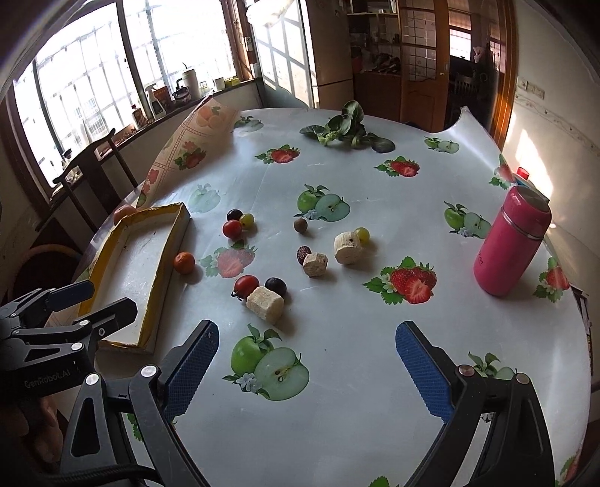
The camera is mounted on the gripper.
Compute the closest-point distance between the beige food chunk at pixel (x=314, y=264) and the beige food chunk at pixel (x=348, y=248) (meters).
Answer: 0.011
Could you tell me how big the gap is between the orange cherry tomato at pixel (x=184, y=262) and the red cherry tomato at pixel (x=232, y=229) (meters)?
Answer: 0.063
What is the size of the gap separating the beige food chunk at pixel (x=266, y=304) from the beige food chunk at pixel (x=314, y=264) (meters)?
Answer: 0.052
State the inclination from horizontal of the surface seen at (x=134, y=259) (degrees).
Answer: 4
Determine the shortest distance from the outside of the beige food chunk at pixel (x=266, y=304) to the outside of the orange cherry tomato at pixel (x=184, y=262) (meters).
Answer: 0.129
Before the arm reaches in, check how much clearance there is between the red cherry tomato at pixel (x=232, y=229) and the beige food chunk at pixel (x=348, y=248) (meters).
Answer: 0.157
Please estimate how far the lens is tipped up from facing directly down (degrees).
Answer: 46
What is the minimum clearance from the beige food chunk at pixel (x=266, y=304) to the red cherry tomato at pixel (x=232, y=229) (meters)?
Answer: 0.129
